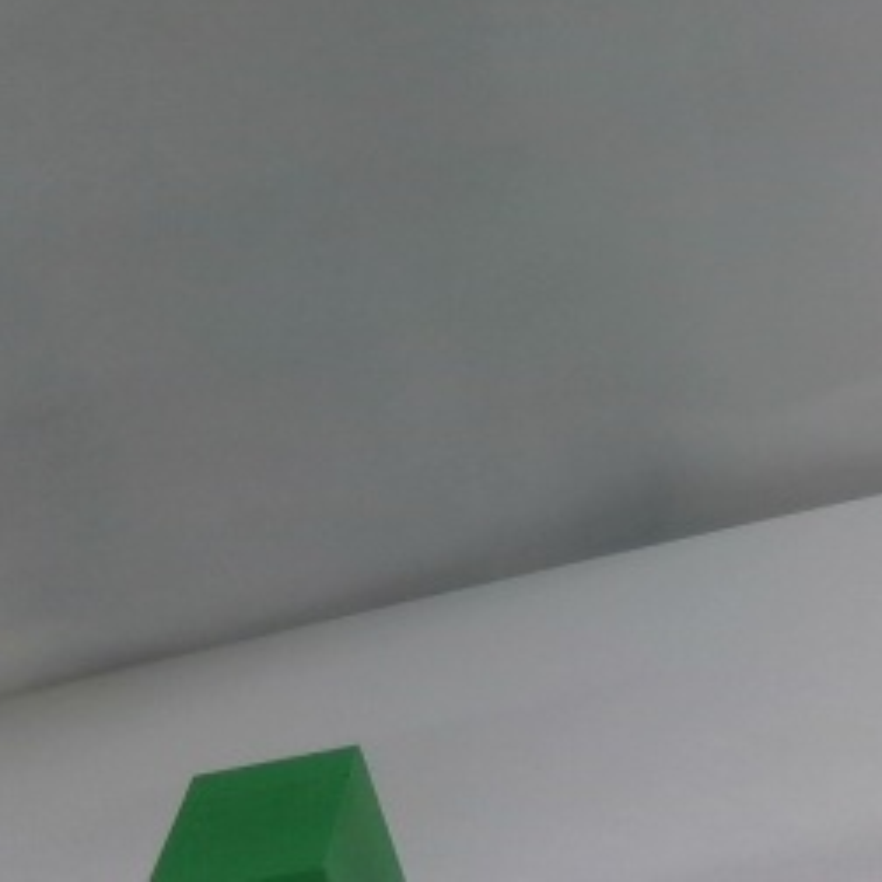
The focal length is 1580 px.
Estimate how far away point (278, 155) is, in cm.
57.9
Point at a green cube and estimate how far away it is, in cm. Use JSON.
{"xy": [278, 824], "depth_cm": 41.3}
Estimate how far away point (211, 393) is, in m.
0.603
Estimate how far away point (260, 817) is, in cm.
41.9
